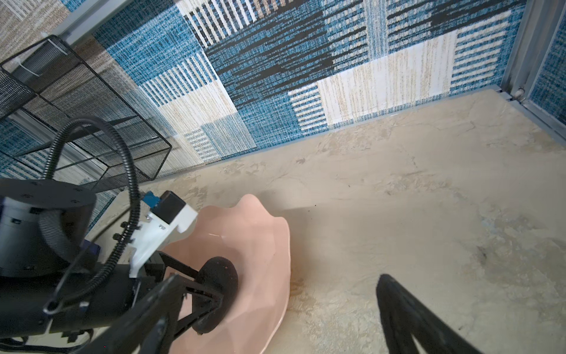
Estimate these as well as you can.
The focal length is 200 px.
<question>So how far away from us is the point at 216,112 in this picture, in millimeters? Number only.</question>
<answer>539</answer>
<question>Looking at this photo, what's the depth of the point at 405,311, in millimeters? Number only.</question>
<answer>75</answer>
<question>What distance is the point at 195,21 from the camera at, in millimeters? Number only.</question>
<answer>402</answer>
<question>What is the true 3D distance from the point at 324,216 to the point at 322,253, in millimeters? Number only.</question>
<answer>63</answer>
